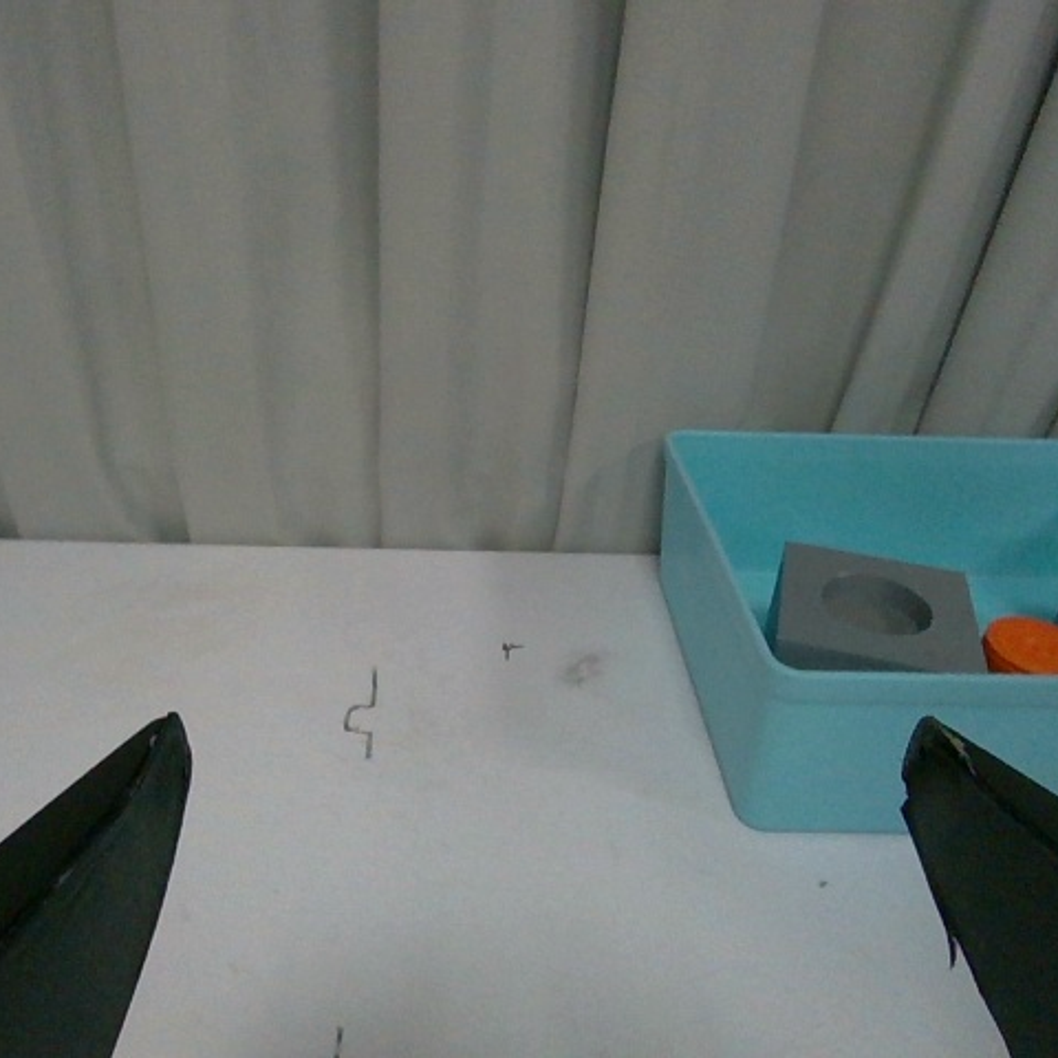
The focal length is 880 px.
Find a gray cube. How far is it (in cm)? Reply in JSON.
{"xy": [849, 611], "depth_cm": 43.2}
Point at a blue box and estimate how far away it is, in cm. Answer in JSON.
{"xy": [1010, 512], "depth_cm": 56.5}
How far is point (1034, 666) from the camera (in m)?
0.42
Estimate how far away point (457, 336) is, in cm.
51.2
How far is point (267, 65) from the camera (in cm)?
43.7
